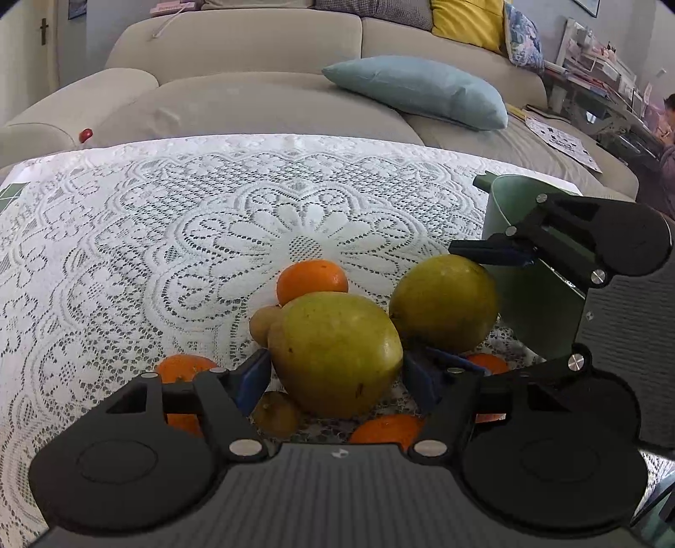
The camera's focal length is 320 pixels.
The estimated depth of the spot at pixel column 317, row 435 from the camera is 0.15 metres.
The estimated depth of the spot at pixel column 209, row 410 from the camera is 0.07 metres.
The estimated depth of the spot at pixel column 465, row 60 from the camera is 1.00 metres.
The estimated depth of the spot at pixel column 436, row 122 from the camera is 0.64 metres.
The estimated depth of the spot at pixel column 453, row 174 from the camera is 0.43 metres.
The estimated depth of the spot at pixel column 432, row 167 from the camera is 0.43 metres.
